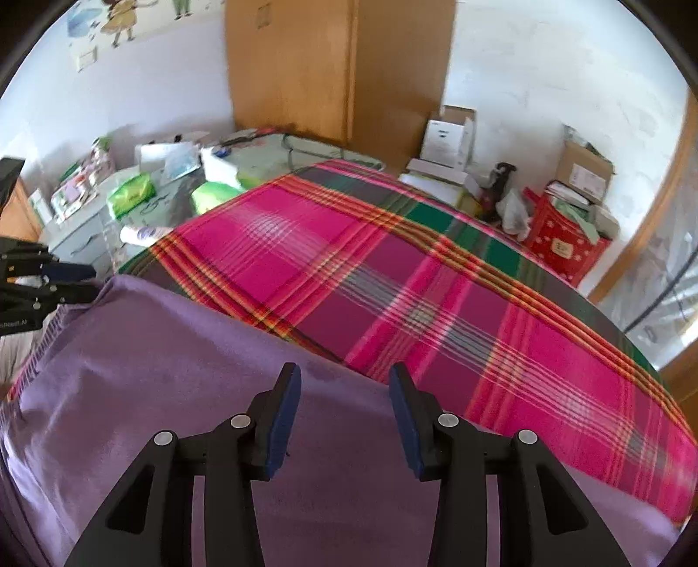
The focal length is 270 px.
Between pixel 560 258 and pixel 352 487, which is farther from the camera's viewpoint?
pixel 560 258

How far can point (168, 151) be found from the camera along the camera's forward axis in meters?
0.717

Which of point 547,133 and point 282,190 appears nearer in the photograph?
point 282,190

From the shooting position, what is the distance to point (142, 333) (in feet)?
0.492

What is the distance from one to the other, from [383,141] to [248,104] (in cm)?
65.1

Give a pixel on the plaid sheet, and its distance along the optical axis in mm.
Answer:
(392, 279), 193 mm

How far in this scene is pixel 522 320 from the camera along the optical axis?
175 mm

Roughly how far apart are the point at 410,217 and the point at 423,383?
0.155m

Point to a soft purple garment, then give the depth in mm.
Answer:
[183, 384], 128 mm

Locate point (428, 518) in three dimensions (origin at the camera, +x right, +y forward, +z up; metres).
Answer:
(0.039, 0.094, -0.106)

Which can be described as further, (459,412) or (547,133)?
(547,133)

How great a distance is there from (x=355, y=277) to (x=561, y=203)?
32.36 inches

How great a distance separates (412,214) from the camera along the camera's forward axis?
0.790ft

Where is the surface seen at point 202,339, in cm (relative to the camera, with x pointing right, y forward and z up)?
(-9.3, 15.4, -2.5)

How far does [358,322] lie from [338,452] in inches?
3.21

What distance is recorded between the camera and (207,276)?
0.187m

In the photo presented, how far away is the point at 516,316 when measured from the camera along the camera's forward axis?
0.579 ft

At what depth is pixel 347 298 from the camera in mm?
181

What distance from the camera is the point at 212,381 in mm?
132
